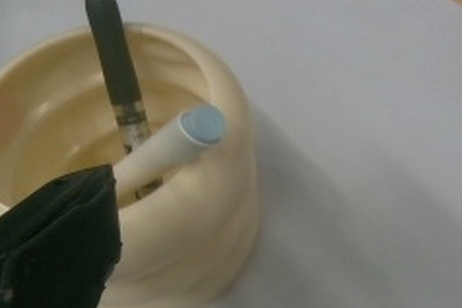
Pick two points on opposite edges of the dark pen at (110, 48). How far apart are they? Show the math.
Actual size ≈ 1.1 cm
Opposite edges: (97, 52), (127, 44)
Apparent size = √((127 − 97)² + (52 − 44)²) = 31 px
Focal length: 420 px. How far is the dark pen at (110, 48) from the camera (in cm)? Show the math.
Depth = focal length × actual size ÷ apparent size = 420 × 1.1 ÷ 31 = 14.9 cm
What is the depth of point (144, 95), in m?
0.193
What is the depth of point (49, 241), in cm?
6.5
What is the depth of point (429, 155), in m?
0.245
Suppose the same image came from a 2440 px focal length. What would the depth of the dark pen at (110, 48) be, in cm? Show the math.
Depth = focal length × actual size ÷ apparent size = 2440 × 1.1 ÷ 31 = 86.6 cm
